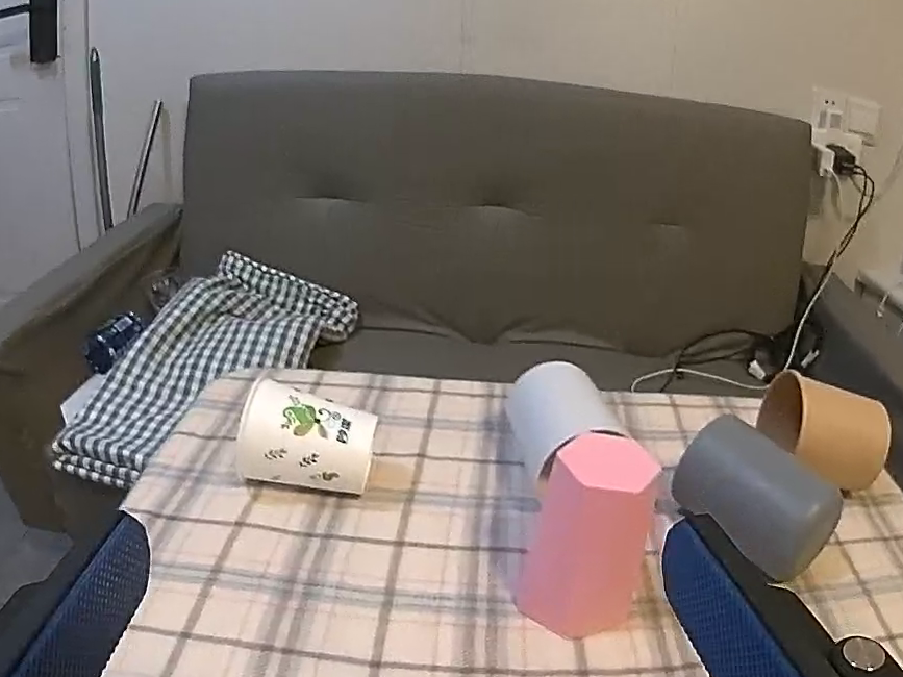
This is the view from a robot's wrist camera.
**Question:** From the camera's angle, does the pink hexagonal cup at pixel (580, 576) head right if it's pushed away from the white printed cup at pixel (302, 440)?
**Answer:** yes

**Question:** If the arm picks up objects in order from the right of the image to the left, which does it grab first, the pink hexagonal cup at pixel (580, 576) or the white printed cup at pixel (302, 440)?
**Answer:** the pink hexagonal cup

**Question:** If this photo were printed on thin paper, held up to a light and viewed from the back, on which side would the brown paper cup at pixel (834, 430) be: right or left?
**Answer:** left

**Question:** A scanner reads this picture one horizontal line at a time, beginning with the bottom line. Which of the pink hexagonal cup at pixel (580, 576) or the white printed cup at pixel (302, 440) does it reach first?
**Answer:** the pink hexagonal cup

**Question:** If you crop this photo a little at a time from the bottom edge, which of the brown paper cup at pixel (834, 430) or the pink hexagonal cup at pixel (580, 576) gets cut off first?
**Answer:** the pink hexagonal cup

